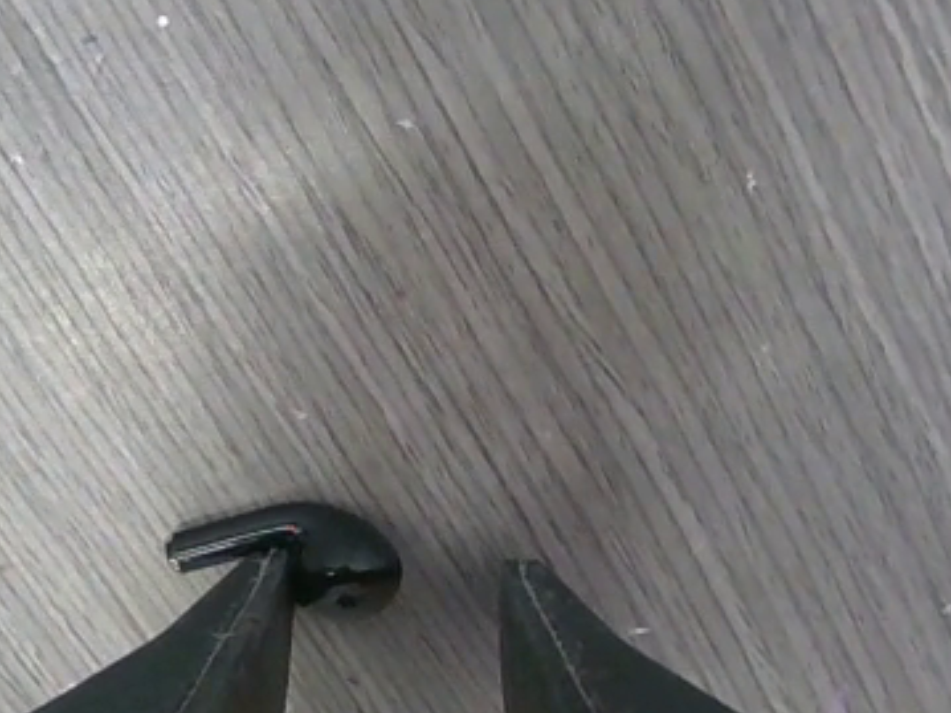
Euclidean distance, fingertips → the black earbud? Tell me briefly.
Answer: Close to 0.008 m.
